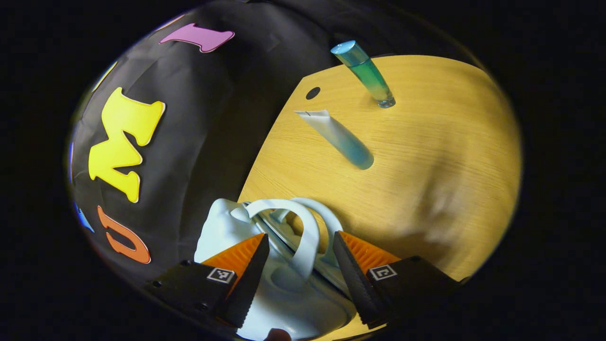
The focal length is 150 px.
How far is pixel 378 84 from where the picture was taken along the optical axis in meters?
0.14

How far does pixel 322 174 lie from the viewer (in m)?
0.23

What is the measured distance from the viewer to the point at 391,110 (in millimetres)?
174

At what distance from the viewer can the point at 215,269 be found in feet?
0.20

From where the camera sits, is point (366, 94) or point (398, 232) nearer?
point (398, 232)

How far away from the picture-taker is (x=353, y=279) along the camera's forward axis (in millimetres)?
69

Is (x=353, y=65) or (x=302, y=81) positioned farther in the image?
(x=302, y=81)

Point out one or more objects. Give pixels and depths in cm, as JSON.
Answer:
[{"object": "pale blue tube", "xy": [338, 139], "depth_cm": 12.7}, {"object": "small pale blue suitcase", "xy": [222, 232], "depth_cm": 13.5}, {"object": "blue-green bottle", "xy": [367, 76], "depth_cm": 13.6}, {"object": "wooden table", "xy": [426, 156], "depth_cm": 12.6}]

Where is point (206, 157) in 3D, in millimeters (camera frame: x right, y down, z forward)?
(-268, -48, 356)

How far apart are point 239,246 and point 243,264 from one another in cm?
2.9

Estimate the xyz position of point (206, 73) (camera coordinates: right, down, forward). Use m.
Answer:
(-0.277, -0.322, 0.271)

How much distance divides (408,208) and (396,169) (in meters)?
0.05

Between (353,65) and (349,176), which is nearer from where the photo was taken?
(353,65)

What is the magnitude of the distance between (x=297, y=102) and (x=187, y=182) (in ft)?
1.34

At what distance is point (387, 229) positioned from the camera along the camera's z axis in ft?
0.43

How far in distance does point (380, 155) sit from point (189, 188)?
0.46 metres

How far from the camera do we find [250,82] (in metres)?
0.36

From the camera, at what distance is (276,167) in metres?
0.33
